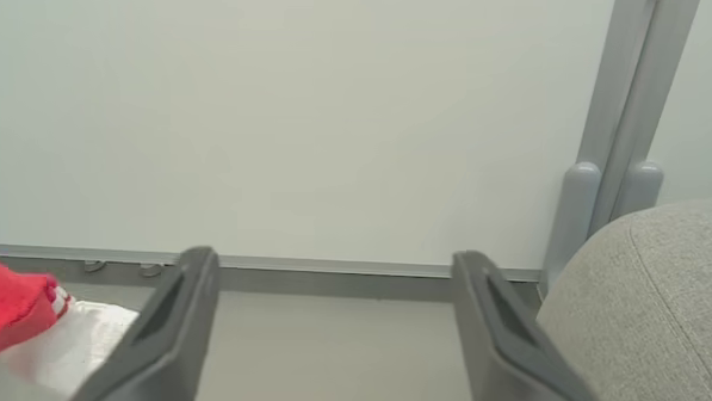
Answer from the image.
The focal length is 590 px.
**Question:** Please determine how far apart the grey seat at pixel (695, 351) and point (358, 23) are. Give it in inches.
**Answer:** Best guess: 17 inches.

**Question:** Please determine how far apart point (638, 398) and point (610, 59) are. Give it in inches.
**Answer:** Best guess: 16 inches.

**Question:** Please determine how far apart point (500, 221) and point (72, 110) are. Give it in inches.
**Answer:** Best guess: 21 inches.

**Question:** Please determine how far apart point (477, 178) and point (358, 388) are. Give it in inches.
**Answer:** Best guess: 11 inches.

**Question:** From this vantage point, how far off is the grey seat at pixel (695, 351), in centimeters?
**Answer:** Roughly 32 centimeters.

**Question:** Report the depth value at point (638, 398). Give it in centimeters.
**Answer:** It's roughly 33 centimeters from the lens.

